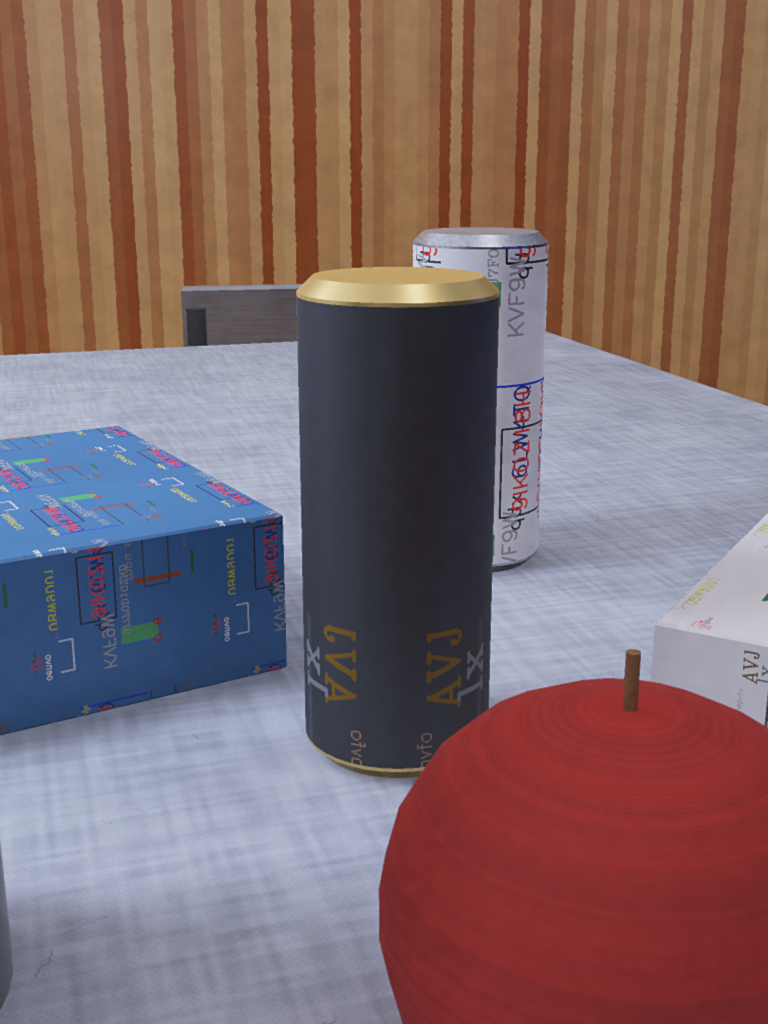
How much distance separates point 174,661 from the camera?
38.7 centimetres

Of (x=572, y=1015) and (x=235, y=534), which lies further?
(x=235, y=534)

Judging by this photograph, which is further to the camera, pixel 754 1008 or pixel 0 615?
pixel 0 615

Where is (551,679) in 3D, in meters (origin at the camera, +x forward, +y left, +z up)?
(0.401, -0.054, -0.054)

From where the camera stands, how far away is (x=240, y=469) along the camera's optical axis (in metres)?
0.66

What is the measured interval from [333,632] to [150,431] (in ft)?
1.46

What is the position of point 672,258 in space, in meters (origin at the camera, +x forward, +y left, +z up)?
(3.631, -0.849, 0.746)

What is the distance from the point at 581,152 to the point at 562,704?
3.50 metres

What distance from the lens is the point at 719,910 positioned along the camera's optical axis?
0.580ft

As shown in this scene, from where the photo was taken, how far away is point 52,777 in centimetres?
33.9

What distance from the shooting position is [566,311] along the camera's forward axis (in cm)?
362.4

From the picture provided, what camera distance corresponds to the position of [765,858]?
7.17 inches

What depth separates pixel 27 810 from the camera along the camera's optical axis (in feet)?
1.06

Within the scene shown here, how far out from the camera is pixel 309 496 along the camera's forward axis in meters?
0.33

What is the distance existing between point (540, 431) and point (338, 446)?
20.0cm

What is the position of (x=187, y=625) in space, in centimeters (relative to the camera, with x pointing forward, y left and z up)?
(38.6, 6.1, -3.6)

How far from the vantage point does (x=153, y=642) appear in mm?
381

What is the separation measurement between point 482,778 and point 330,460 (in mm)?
134

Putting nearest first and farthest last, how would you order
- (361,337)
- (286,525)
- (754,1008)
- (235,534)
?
(754,1008) → (361,337) → (235,534) → (286,525)

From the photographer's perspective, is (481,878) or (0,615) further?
(0,615)

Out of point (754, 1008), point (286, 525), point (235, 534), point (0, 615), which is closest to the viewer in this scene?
point (754, 1008)

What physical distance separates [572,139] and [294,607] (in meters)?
3.26

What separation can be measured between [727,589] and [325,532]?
115mm
